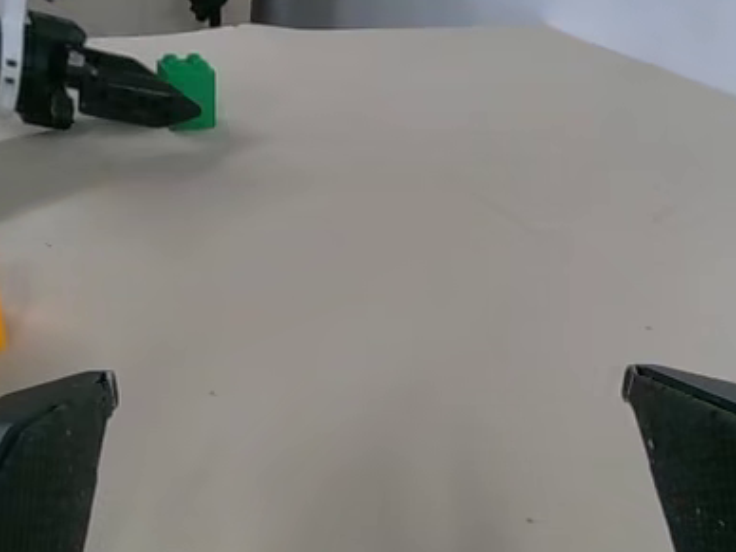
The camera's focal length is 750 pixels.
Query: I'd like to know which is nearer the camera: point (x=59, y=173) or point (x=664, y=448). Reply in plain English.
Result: Of point (x=664, y=448) and point (x=59, y=173), the one nearer the lens is point (x=664, y=448).
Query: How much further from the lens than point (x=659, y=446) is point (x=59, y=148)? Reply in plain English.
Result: Along the optical axis, point (x=59, y=148) is offset behind point (x=659, y=446) by 392 millimetres.
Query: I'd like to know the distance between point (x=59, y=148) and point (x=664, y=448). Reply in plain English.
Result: The Euclidean distance from point (x=59, y=148) to point (x=664, y=448) measures 473 millimetres.
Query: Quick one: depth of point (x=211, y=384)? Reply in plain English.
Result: In camera coordinates, point (x=211, y=384) has a depth of 284 millimetres.
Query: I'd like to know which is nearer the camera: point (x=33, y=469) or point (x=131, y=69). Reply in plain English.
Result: Of point (x=33, y=469) and point (x=131, y=69), nearest the camera position is point (x=33, y=469).
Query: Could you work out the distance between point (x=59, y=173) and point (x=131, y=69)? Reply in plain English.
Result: Point (x=59, y=173) and point (x=131, y=69) sit about 78 millimetres from each other.
